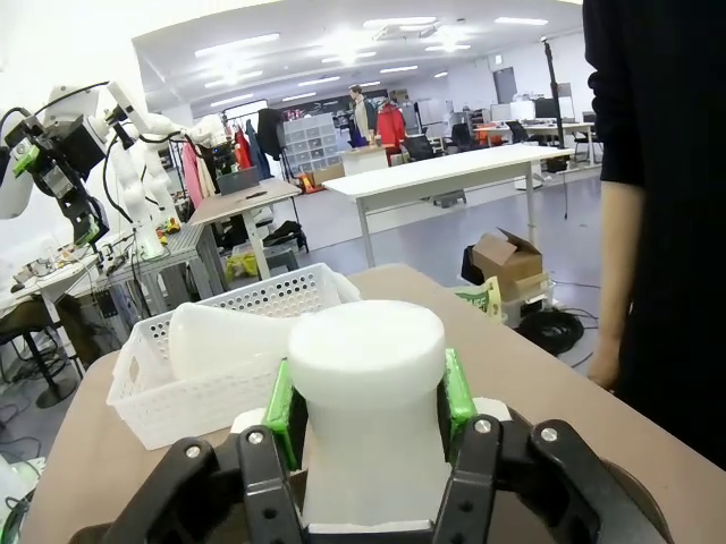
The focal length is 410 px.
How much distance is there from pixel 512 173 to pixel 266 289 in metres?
1.488

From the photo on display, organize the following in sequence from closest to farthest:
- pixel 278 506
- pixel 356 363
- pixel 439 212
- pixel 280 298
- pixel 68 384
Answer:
pixel 278 506, pixel 356 363, pixel 280 298, pixel 68 384, pixel 439 212

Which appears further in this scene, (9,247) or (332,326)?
(9,247)

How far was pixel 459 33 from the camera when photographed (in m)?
5.128

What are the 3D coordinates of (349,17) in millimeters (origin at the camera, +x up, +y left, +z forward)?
(3190, 168, 4240)

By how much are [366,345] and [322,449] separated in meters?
0.038

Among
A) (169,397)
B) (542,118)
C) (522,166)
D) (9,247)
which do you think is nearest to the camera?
(169,397)

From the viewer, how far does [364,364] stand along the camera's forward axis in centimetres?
11.4

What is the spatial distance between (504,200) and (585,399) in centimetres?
454.2

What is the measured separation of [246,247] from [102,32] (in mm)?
2820

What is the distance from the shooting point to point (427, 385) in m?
0.121

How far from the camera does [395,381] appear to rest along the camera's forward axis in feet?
0.376

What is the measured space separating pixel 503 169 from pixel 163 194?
2235 mm

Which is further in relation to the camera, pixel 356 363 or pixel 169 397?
pixel 169 397

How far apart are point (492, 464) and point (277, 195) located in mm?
2082

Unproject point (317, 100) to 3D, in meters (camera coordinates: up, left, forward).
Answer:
(2.752, 0.707, 5.774)

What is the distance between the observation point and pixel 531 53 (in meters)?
5.218

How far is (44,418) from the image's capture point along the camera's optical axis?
2.012 metres

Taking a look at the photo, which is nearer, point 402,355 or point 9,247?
point 402,355

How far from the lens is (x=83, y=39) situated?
2.659 meters

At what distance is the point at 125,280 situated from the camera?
6.318 ft

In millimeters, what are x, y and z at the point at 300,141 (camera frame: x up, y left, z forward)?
(2057, 928, 5697)

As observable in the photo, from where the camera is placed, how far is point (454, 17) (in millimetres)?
4584
